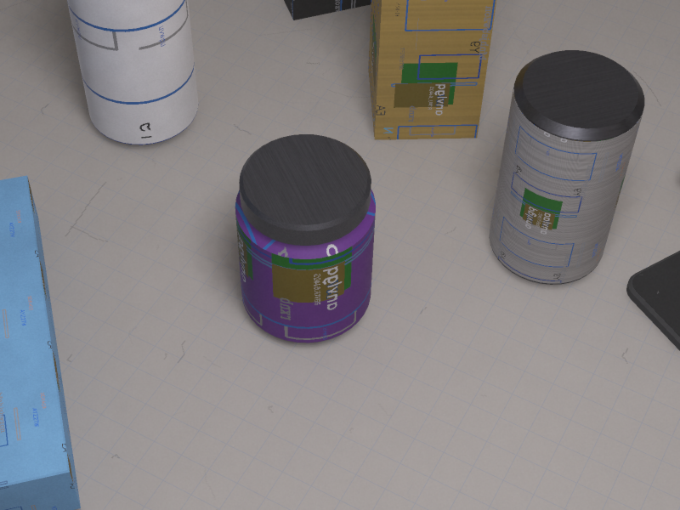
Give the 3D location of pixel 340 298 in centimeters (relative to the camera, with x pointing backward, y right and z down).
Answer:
(-63.5, 0.0, 2.3)

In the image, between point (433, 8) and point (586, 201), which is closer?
point (586, 201)

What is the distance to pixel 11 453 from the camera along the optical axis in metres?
0.57

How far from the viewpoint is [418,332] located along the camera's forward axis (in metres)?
0.67

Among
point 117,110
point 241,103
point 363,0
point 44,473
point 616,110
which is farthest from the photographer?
point 363,0

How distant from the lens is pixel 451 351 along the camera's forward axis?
66.1 centimetres

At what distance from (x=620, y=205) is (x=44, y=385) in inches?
13.84

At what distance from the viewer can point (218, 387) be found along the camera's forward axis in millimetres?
644

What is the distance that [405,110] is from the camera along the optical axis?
2.438ft

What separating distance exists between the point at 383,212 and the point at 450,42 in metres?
0.11

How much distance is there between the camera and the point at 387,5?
0.68 m

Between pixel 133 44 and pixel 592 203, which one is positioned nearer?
pixel 592 203

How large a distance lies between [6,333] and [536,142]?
0.931 feet

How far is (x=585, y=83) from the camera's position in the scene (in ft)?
2.03

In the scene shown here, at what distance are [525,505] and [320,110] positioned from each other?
0.30m

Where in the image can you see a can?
(563, 164)

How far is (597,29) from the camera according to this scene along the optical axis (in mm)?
834

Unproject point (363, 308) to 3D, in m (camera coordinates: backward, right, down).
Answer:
(-0.663, 0.013, 0.029)
